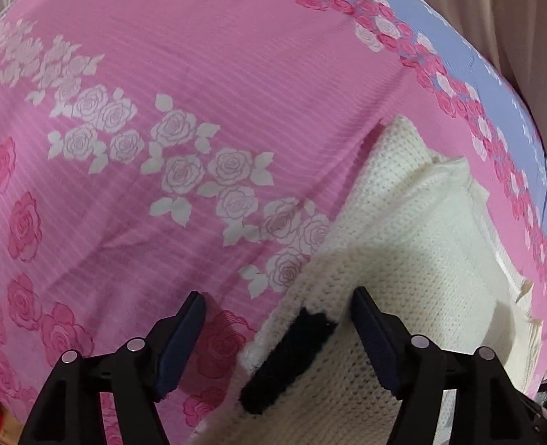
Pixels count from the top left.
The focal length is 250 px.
Input: How far is the pink sheet at (x=202, y=83) from where the picture was taken in inches?
Output: 5.4
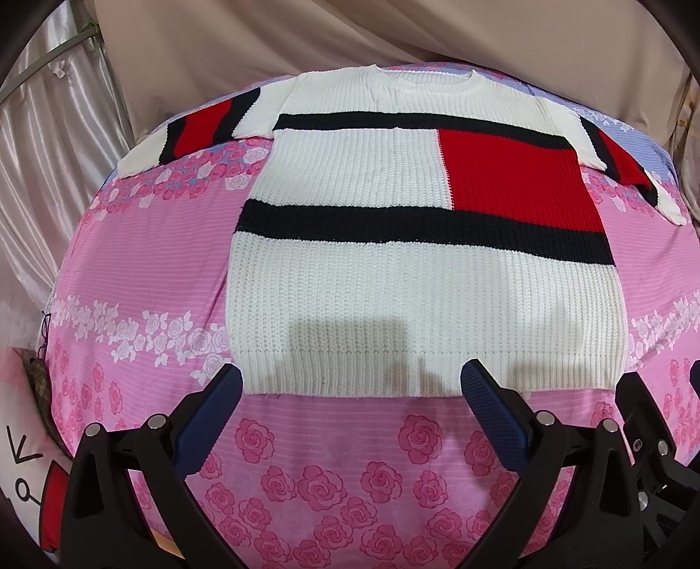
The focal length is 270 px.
Input: How far is the white knit sweater at (x=394, y=301) from where the picture was taken in inches?
Output: 8.7
